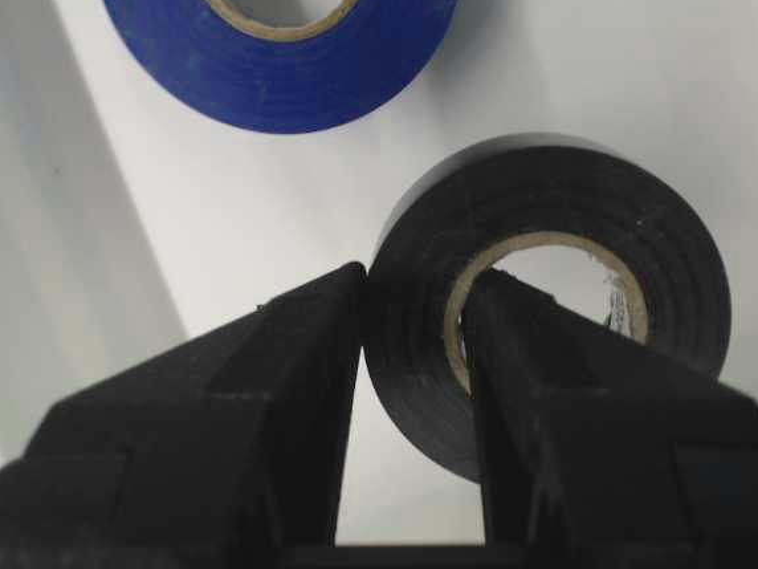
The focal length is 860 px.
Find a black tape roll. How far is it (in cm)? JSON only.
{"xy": [555, 191], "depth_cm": 14.3}
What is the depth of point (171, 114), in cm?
19.8
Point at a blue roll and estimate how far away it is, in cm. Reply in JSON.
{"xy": [278, 52], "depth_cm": 17.7}
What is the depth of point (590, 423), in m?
0.083
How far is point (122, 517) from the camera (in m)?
0.079
